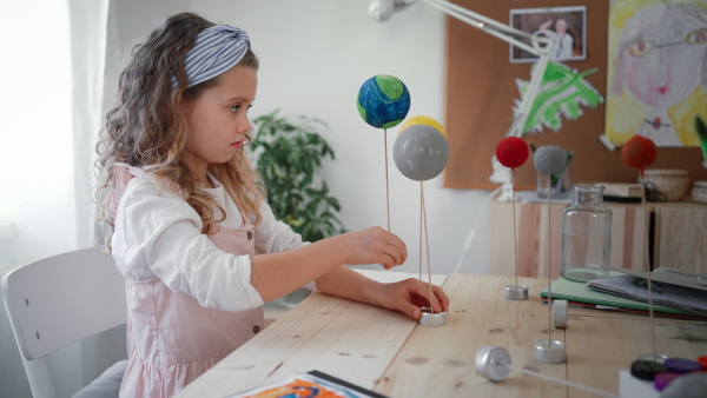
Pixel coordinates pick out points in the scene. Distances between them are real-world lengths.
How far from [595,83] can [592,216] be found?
4.27 feet

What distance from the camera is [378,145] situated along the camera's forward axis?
268cm

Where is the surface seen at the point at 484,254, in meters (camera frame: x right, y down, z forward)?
(0.60, 0.25, 2.63)

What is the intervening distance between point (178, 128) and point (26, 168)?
2.91 ft

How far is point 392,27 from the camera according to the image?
8.57ft

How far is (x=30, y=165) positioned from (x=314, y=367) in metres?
1.36

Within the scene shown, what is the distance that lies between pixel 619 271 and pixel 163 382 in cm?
86

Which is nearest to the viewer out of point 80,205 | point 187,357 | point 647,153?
point 647,153

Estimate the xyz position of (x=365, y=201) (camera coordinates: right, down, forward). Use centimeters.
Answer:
(6, 1, 273)

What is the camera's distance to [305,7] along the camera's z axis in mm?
2734

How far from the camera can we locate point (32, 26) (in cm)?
169

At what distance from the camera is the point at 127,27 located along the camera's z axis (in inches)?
93.3

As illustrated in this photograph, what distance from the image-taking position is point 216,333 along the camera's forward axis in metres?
1.11

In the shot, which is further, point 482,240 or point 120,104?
point 482,240

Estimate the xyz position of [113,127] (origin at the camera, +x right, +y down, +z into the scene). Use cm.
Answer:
(-49, -15, 118)

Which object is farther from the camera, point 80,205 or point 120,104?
point 80,205

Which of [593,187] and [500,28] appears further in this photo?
[500,28]

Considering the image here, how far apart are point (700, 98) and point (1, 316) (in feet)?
8.39

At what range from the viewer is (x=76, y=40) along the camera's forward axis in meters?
1.86

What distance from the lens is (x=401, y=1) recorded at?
2.54m

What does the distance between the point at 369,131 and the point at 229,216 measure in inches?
61.1

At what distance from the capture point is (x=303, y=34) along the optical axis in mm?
2746

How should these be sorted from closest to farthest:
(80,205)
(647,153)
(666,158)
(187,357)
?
(647,153)
(187,357)
(80,205)
(666,158)
